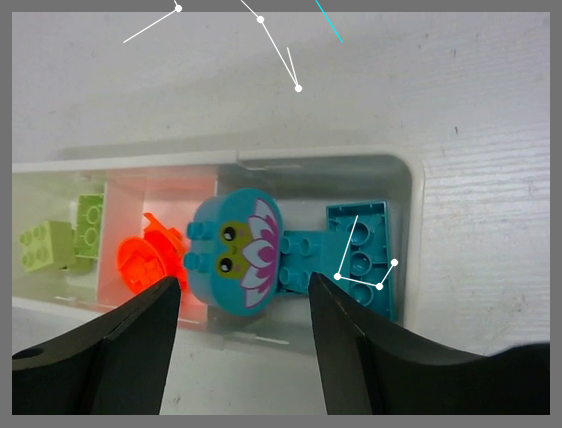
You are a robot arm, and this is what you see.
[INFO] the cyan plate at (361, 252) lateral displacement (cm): right: 6.0
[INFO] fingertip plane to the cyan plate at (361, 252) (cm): 3.3
